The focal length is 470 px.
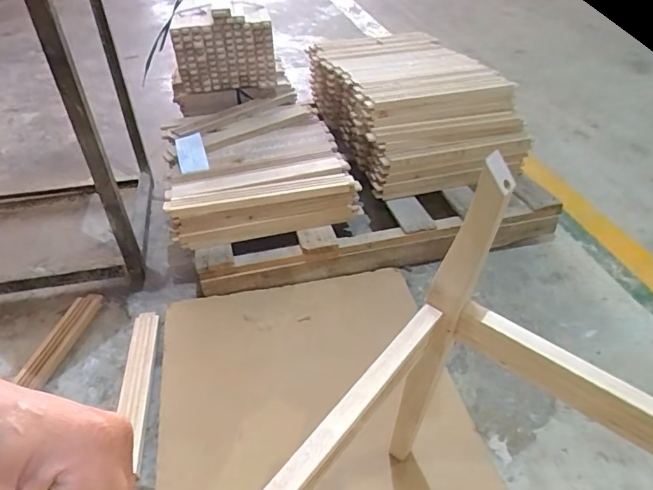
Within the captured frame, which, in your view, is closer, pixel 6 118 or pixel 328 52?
pixel 328 52

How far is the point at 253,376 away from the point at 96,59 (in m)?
2.21

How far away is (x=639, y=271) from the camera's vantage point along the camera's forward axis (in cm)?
124.3

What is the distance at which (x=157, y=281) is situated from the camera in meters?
1.28

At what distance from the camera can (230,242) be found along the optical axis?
1.21 m

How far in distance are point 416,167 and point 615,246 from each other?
2.006ft

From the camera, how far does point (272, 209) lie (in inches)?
46.16

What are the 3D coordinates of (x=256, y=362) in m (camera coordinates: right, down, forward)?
(-0.160, 0.269, 1.069)

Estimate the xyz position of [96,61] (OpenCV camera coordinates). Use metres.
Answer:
(-1.235, -0.986, 2.520)

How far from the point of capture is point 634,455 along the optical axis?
865mm

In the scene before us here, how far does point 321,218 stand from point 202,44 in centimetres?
74.6

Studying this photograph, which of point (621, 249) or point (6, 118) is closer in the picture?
point (621, 249)

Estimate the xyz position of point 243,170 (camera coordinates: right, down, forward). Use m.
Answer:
(-0.222, -0.200, 1.254)

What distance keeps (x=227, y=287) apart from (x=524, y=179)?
904mm

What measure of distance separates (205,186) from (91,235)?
0.55 meters

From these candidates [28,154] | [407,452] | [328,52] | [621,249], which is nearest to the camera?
[407,452]

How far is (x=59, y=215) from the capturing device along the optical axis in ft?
5.21

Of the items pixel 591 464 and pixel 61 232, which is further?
pixel 61 232

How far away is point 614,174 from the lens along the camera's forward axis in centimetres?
153.8

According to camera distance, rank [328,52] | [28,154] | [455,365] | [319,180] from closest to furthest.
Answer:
[455,365] < [319,180] < [328,52] < [28,154]

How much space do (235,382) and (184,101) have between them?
1047 millimetres

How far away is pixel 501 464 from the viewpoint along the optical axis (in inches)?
34.05

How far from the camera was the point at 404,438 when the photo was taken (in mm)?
821
